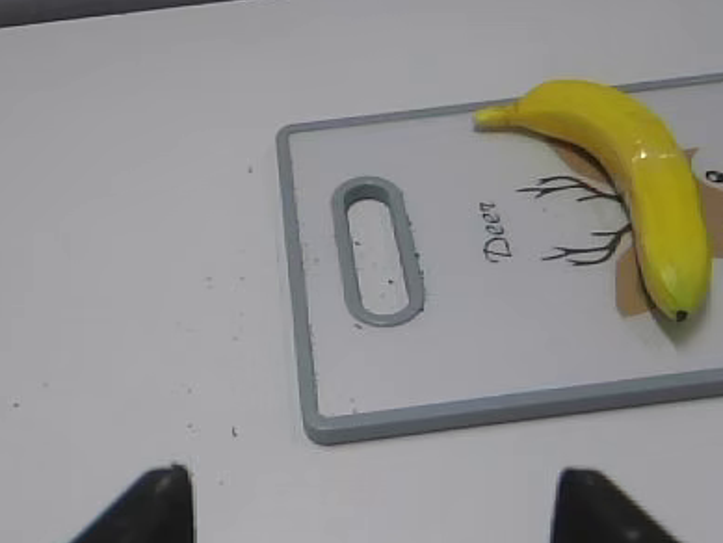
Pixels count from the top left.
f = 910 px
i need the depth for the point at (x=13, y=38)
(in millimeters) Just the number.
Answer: 654
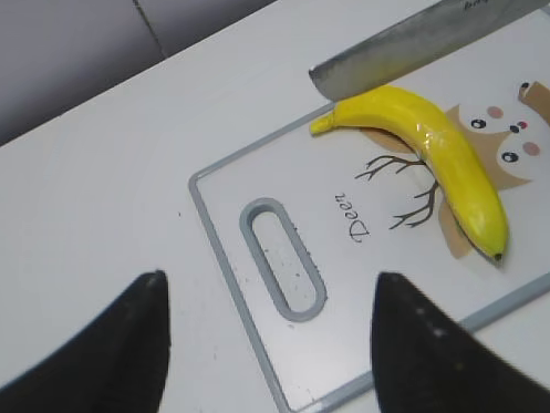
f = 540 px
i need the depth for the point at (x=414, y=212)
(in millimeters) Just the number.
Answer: 425
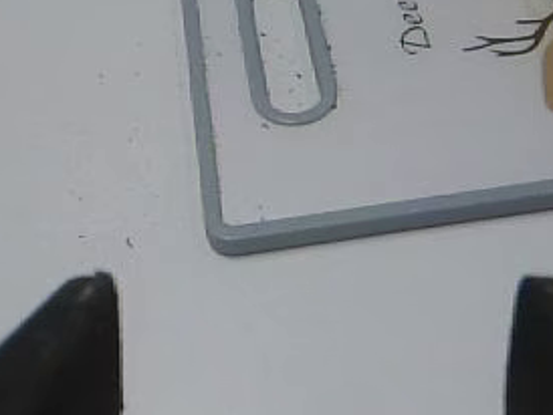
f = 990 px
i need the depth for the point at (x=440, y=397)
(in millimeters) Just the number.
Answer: 378
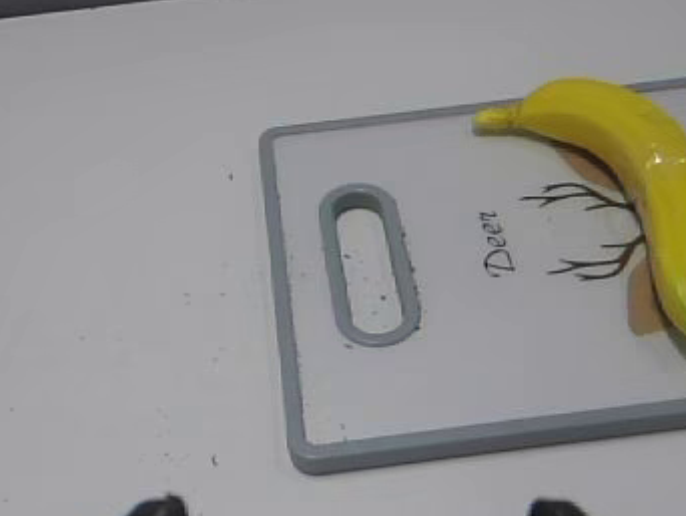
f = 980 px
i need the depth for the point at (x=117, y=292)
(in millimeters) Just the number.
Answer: 489
